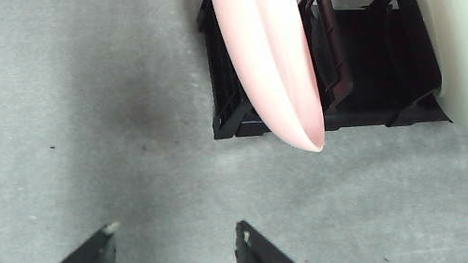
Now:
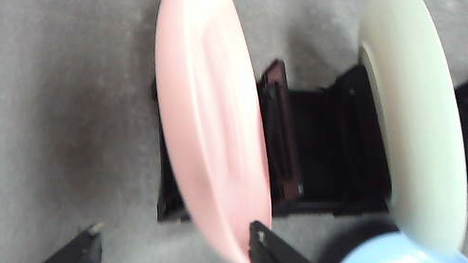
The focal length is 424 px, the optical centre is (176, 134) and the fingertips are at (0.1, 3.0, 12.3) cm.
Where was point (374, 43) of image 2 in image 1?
out of view
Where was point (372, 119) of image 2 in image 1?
[419, 23]
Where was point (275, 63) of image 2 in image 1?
out of view
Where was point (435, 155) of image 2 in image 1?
out of view
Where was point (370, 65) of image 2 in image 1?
out of view
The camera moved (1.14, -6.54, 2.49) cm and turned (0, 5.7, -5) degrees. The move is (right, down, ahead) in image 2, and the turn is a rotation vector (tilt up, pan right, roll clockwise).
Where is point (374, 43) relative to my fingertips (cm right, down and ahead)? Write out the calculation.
Match in image 1: out of view, so can't triangulate
Estimated depth: about 28.5 cm
Right of the camera = (x - centre x) * depth / focal length = (374 - 176) * 28.5 / 424 = 13.3 cm
Down from the camera = (y - centre y) * depth / focal length = (43 - 134) * 28.5 / 424 = -6.1 cm
Offset = (right, down, depth) - fingertips = (13.3, -6.1, 28.5) - (0.1, 3.0, 12.3) = (13.2, -9.1, 16.2) cm
Is that point where the fingertips would close? no
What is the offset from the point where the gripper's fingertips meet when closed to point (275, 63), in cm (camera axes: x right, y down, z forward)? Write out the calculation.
Match in image 1: out of view, so can't triangulate
Estimated depth: about 33.8 cm
Right of the camera = (x - centre x) * depth / focal length = (275 - 176) * 33.8 / 424 = 7.9 cm
Down from the camera = (y - centre y) * depth / focal length = (63 - 134) * 33.8 / 424 = -5.7 cm
Offset = (right, down, depth) - fingertips = (7.9, -5.7, 33.8) - (0.1, 3.0, 12.3) = (7.8, -8.7, 21.5) cm
Is that point where the fingertips would close? no
